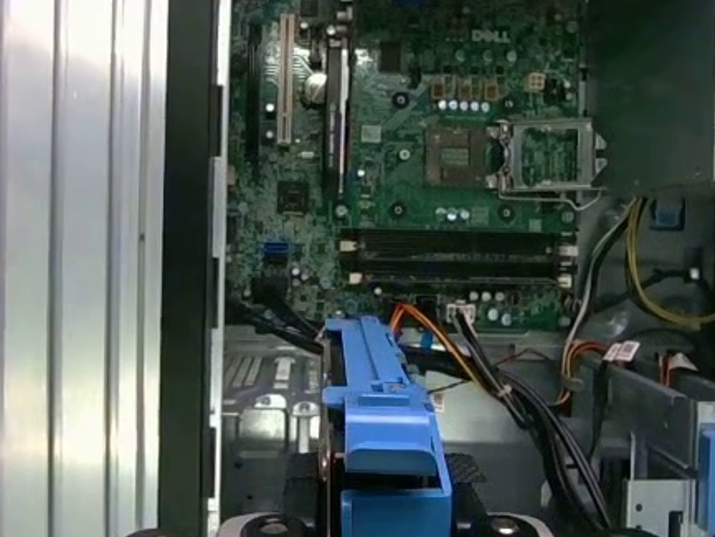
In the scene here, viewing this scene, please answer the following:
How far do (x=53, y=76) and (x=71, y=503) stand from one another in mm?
299

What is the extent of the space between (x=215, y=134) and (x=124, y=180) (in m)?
0.192

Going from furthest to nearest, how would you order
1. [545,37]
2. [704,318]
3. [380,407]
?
[545,37]
[704,318]
[380,407]

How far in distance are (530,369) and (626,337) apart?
0.070m

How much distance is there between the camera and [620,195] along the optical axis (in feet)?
1.370

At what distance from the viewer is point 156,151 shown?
450 millimetres

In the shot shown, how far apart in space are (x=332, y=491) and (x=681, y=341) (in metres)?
0.384

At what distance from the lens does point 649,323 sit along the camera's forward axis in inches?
18.11

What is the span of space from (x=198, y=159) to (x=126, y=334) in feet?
0.715

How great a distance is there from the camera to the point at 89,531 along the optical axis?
462 mm

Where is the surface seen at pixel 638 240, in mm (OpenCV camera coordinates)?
(200, -20, 472)

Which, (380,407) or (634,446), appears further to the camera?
(634,446)

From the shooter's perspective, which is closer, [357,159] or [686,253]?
[357,159]

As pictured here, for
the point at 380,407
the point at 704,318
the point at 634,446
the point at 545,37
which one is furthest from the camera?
the point at 545,37

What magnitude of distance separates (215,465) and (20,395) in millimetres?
230

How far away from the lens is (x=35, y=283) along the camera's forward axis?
449 millimetres

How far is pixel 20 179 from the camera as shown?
0.445m

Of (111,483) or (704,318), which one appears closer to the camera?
(704,318)

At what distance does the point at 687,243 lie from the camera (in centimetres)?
47.6

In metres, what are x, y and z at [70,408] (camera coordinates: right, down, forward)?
(-0.201, 0.098, 0.456)

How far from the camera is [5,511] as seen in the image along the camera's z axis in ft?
1.499

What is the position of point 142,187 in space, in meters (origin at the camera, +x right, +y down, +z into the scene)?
(-0.150, -0.057, 0.451)

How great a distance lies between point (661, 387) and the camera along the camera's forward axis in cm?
34.5
